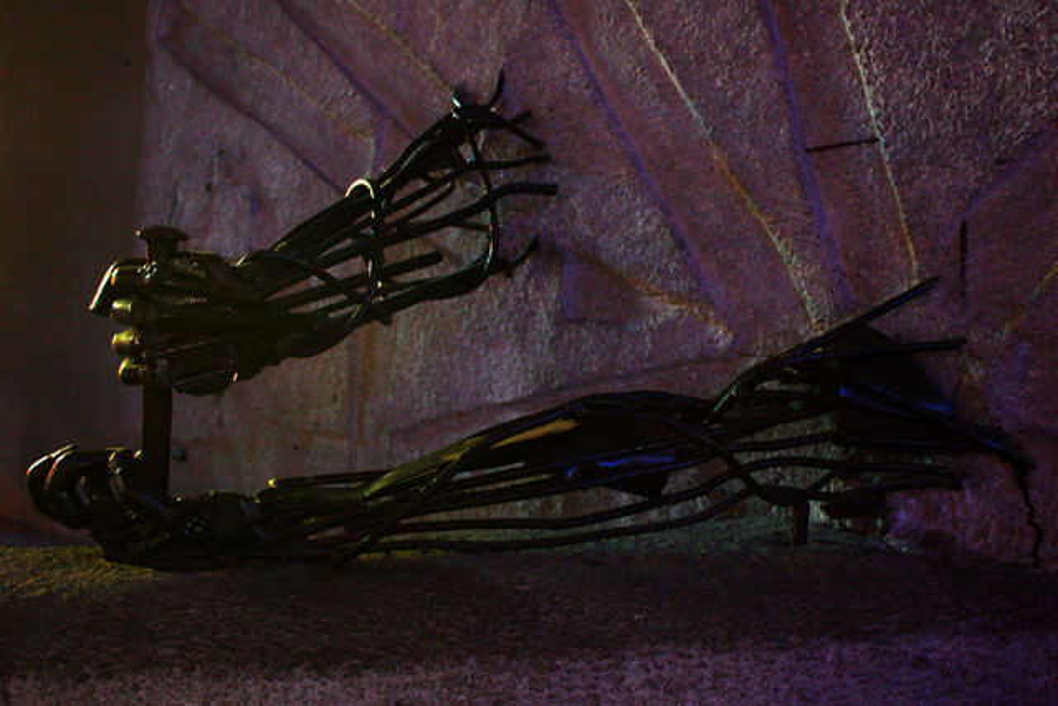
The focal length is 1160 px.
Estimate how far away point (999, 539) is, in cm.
74.1
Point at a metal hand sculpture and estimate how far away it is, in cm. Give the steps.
Location: (524, 458)
Endpoints: (45, 458), (1020, 458)
Apparent size = 1020 - 45 = 975 px
True size ≈ 62.7 cm
Depth = focal length · true size / apparent size = 1160 · 62.7 / 975 = 74.6 cm
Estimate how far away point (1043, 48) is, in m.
0.72
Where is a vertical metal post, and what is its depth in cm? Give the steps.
Location: (152, 391)
Endpoints: (156, 490), (159, 225)
Apparent size = √((159 - 156)² + (490 - 225)²) = 265 px
True size ≈ 17.3 cm
Depth = focal length · true size / apparent size = 1160 · 17.3 / 265 = 75.7 cm
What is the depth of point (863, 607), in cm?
66.5
